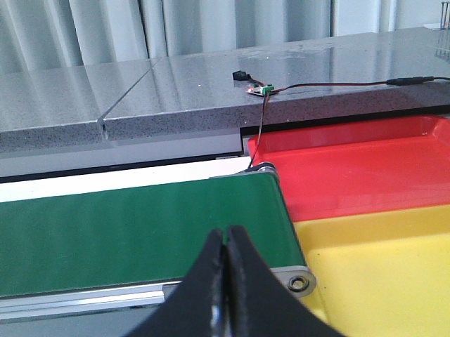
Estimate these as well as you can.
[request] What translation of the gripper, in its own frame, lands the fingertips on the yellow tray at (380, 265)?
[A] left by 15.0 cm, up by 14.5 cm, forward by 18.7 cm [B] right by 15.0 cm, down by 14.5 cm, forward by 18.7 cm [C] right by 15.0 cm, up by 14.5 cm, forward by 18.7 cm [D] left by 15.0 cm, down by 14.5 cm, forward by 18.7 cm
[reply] [B]
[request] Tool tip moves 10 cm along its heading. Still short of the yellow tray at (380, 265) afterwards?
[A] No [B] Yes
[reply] [B]
